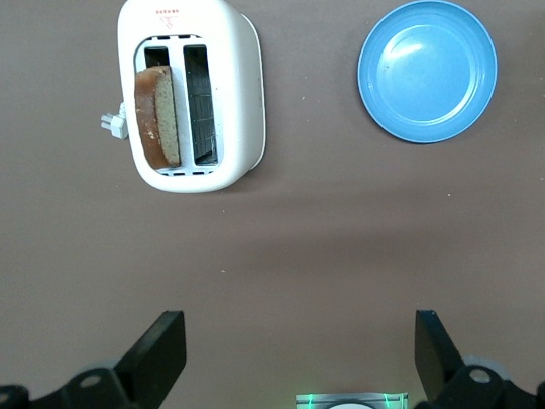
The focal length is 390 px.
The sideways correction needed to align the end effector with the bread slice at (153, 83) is 156 millimeters to the left.
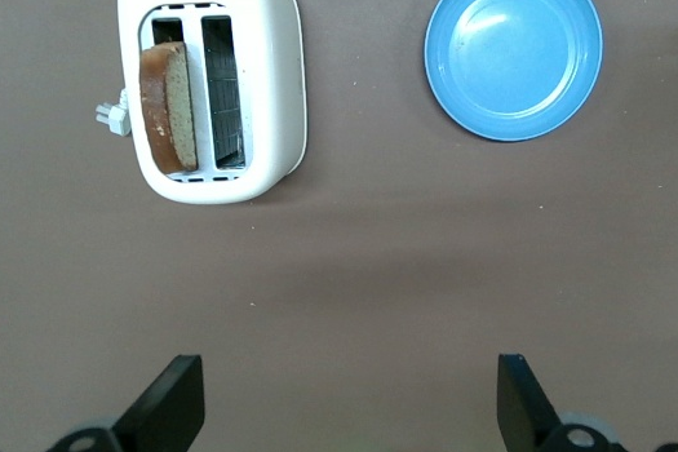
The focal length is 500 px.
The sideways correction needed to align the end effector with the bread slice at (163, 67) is 156 millimeters to the left.
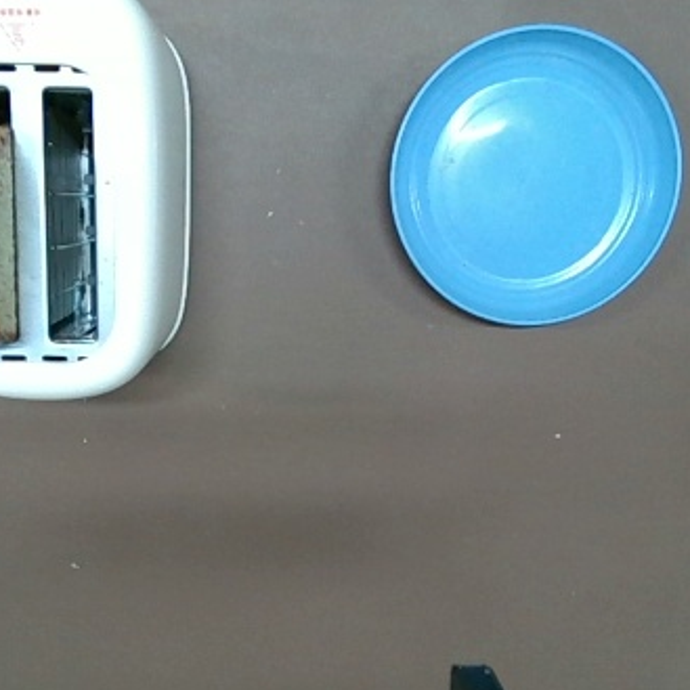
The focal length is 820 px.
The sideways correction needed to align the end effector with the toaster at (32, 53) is 104 millimeters to the left.
